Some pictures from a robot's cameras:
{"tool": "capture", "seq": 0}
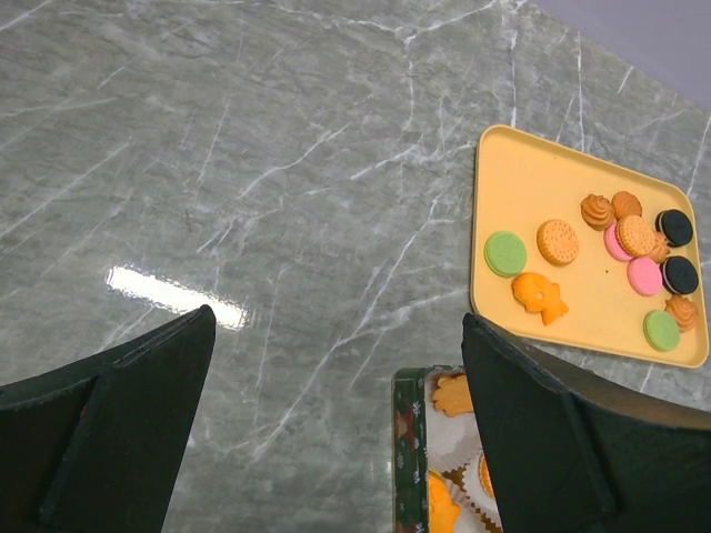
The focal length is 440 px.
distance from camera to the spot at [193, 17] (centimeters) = 38
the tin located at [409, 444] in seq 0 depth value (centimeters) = 33
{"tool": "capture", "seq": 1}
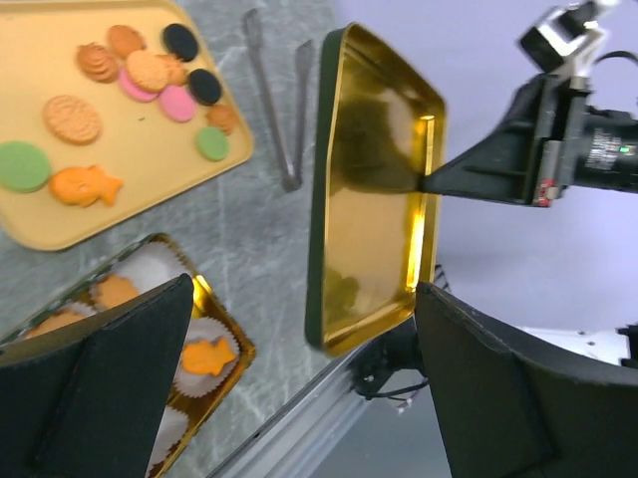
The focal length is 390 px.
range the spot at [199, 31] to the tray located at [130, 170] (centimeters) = 24
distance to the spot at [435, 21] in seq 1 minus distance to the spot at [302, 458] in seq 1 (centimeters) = 22
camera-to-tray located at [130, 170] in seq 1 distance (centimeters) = 42
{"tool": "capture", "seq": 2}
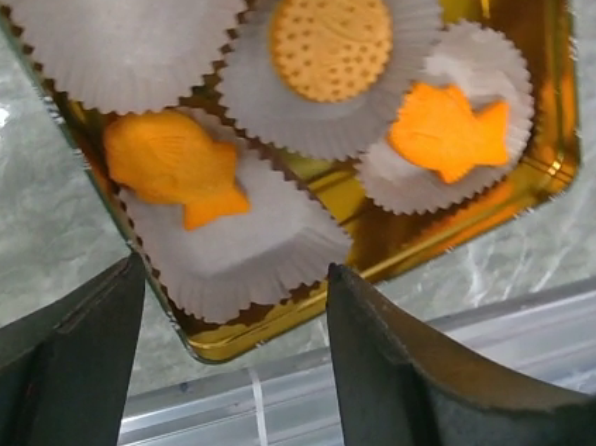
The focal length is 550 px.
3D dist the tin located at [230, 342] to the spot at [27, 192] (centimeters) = 10
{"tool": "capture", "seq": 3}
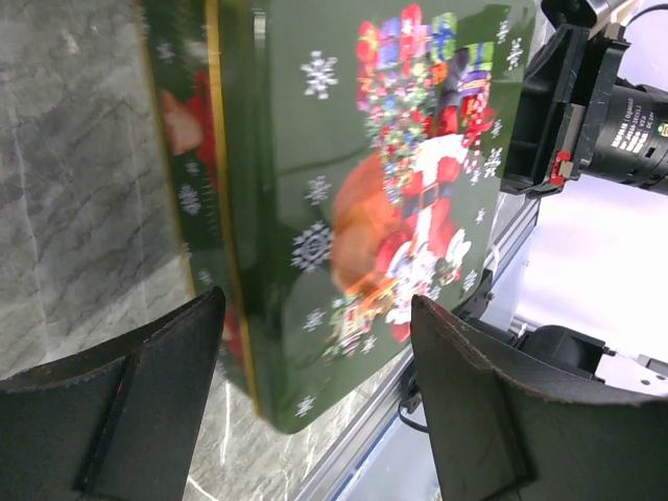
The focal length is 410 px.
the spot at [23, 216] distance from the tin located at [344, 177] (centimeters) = 10
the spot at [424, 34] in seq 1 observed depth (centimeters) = 75
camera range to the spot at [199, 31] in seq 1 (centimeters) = 53
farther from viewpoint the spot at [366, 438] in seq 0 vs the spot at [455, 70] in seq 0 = spot at [455, 70] in seq 0
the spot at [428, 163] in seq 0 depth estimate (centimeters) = 43
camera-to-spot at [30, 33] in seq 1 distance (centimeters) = 37
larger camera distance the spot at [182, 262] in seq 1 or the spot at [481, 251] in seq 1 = spot at [481, 251] in seq 1
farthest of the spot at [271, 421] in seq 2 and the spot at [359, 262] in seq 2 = spot at [271, 421] in seq 2
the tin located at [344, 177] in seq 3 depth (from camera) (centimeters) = 14
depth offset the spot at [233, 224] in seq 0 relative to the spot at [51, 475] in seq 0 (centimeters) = 28
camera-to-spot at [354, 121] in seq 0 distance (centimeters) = 41
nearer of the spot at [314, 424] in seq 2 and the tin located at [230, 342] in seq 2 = tin located at [230, 342] in seq 2
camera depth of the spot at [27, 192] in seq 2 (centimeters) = 21
